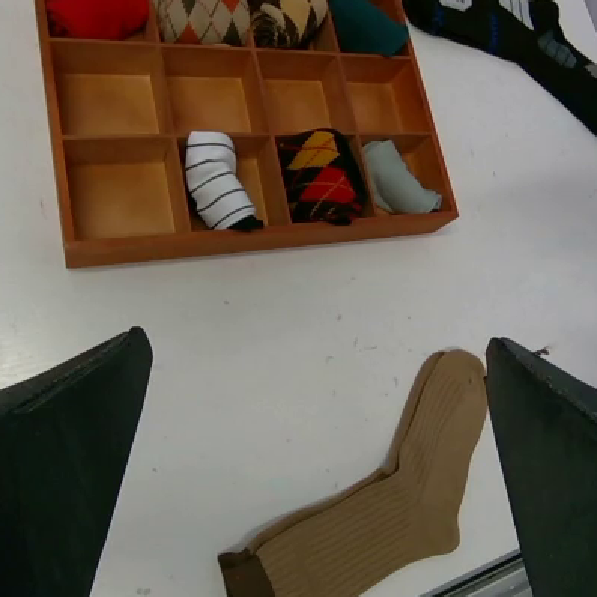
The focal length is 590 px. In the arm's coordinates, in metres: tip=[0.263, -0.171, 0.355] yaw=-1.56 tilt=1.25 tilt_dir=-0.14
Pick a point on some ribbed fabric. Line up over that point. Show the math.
Ribbed fabric: at (396, 521)
Where the gripper would land: (142, 434)
Offset right in the image: about 0.216 m
Offset up in the image: about -0.062 m
Image right, in the arm's axes = (cos(yaw), sin(yaw)) = (cos(-1.56), sin(-1.56)) = (0.011, -1.000)
Image up, in the arm's axes = (-sin(yaw), cos(yaw)) = (1.000, 0.011)
Move = offset right * image right + offset up * image up = 0.216 * (0.011, -1.000) + (-0.062) * (1.000, 0.011) = (-0.060, -0.217) m
New position = tip + move = (0.263, -0.171) + (-0.060, -0.217) = (0.203, -0.388) m
Distance to move = sqrt((-0.060)^2 + (-0.217)^2) = 0.225 m
Lined up to begin with (within 0.02 m)? 0.225 >= 0.02, so no
